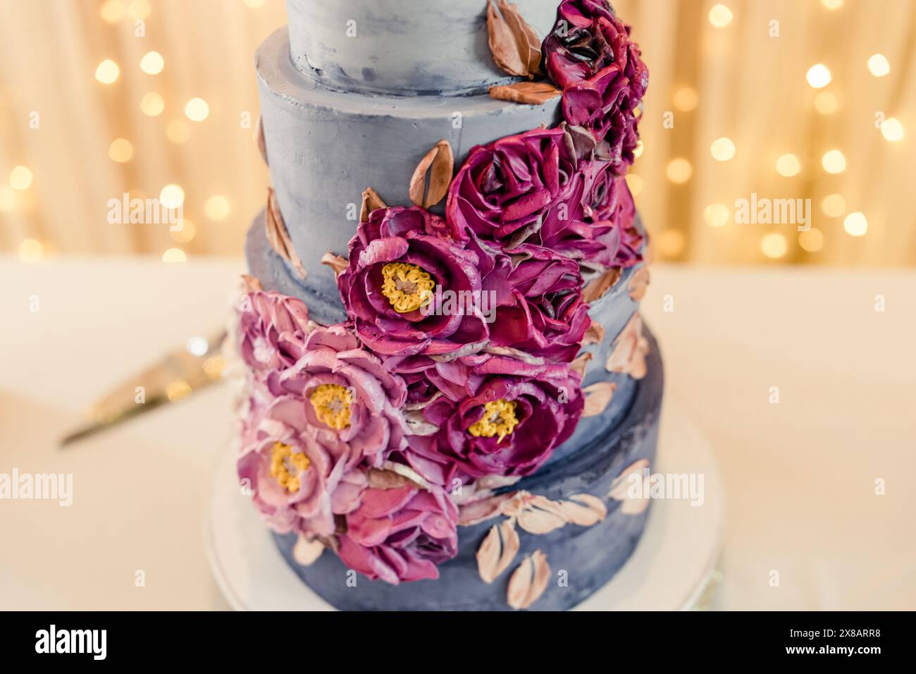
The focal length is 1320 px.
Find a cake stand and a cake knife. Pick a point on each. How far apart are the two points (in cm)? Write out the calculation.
Cake stand: pixel (637, 582), depth ≈ 82.5 cm
Cake knife: pixel (156, 385), depth ≈ 102.0 cm
Gap across the image ≈ 36.5 cm
Depth gap = 102.0 − 82.5 = 19.5 cm
Straight-line distance = √(gap across the image² + depth gap²) = √(36.5² + 19.5²) = 41.4 cm
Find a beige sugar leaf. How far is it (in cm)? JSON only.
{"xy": [280, 235], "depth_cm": 73.2}
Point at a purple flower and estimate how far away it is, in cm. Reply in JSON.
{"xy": [491, 414], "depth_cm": 70.1}
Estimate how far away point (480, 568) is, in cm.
76.3
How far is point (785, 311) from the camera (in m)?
1.066
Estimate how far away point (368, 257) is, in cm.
65.4
